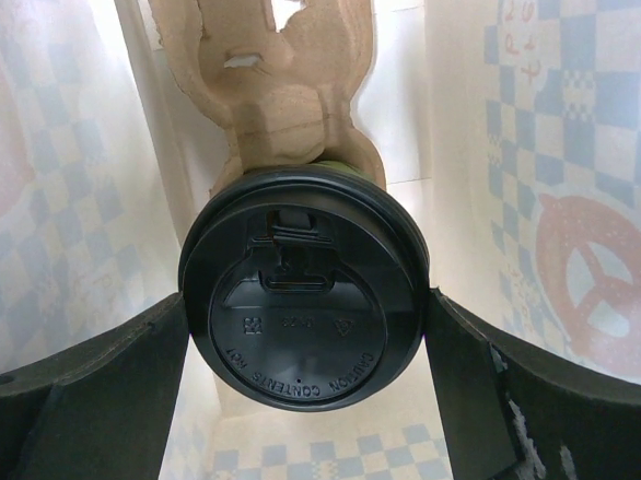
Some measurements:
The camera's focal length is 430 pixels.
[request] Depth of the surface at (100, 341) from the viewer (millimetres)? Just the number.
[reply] 97
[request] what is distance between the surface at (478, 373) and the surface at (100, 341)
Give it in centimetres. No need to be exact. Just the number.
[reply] 9
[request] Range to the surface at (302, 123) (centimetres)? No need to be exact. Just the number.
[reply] 19
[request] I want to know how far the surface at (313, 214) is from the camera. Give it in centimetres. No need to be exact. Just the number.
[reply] 13
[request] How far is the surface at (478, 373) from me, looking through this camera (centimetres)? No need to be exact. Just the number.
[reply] 10
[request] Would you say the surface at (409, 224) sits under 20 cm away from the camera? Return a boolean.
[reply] True
